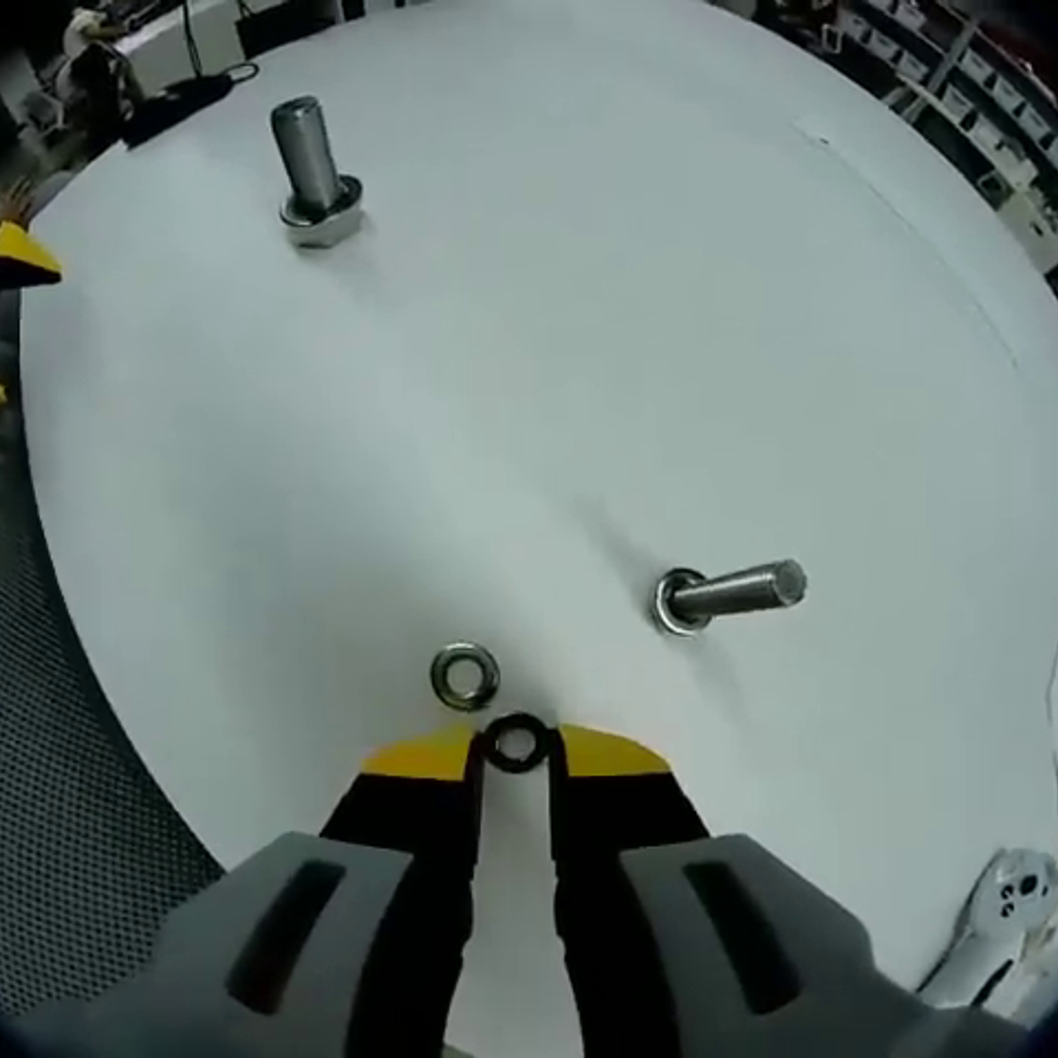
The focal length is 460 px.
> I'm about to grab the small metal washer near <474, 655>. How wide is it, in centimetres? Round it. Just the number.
2
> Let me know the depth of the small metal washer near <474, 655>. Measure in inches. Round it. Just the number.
5
